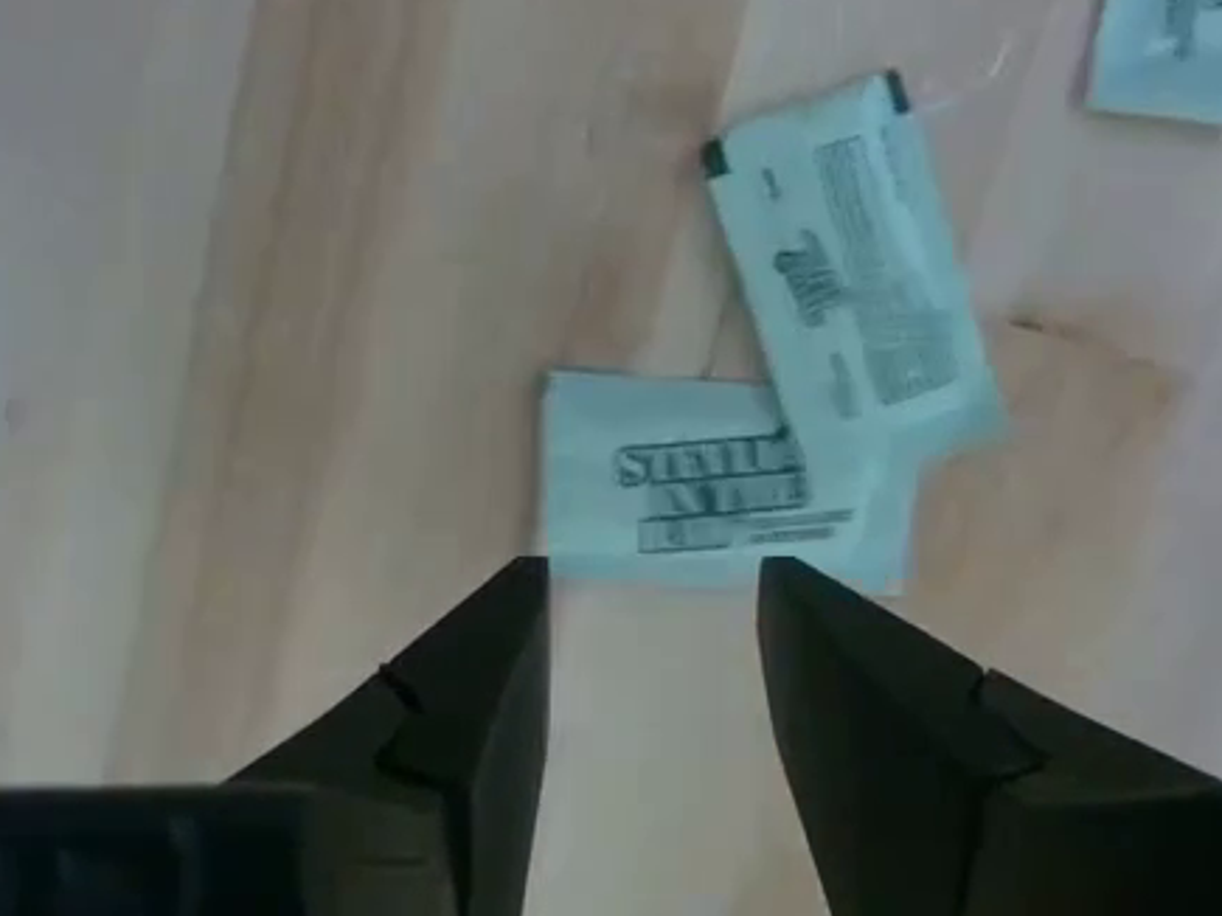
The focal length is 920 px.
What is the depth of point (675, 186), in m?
0.150
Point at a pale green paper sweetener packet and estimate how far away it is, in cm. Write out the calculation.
Position in the image: (821, 175)
Opposite edges: (797, 104), (911, 451)
Size in the image = sqrt((911 - 797)^2 + (451 - 104)^2) = 365 px
True size: about 6.0 cm
Depth = focal length * true size / size in the image = 920 * 6.0 / 365 = 15.1 cm
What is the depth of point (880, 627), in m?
0.086
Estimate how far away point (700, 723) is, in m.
0.161
